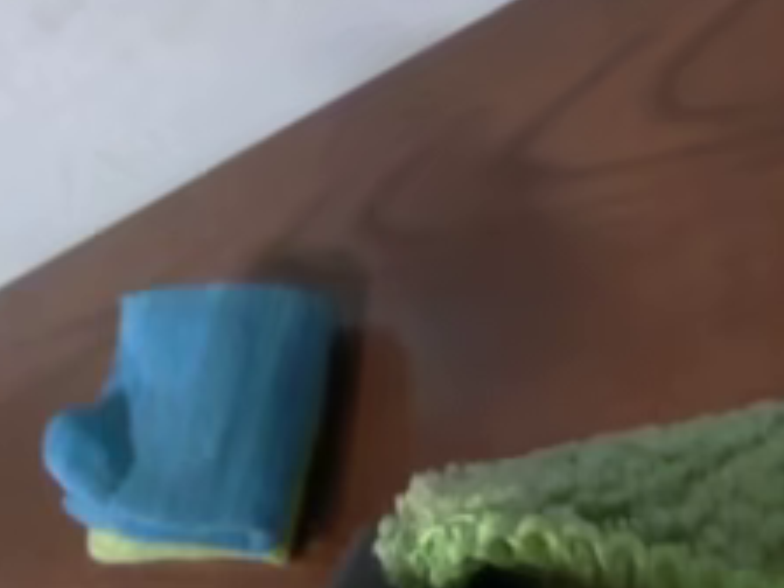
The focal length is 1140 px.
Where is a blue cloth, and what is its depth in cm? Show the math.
Position in the image: (176, 460)
Endpoints: (164, 540), (204, 288)
Size in pixels = √((204 - 164)² + (540 - 288)²) = 255 px
True size ≈ 13.0 cm
Depth = focal length · true size / size in pixels = 1140 · 13.0 / 255 = 58.1 cm
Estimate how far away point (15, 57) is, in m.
0.82
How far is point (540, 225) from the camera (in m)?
0.54
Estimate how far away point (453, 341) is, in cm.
55.3
